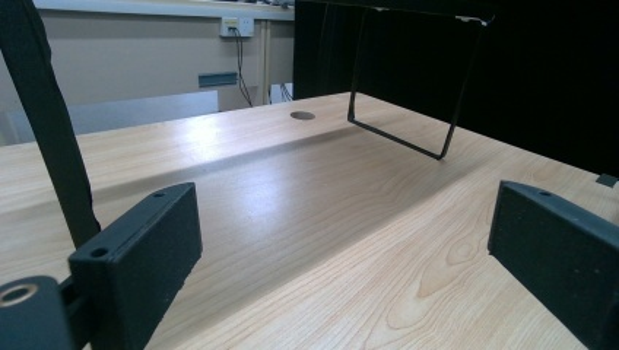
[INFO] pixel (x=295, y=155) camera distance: 0.572 m
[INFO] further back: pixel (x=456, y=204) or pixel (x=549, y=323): pixel (x=456, y=204)
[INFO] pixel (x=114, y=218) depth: 0.362 m
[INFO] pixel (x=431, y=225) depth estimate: 0.415 m
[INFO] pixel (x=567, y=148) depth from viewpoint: 0.972 m
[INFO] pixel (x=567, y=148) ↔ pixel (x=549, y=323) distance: 0.914 m
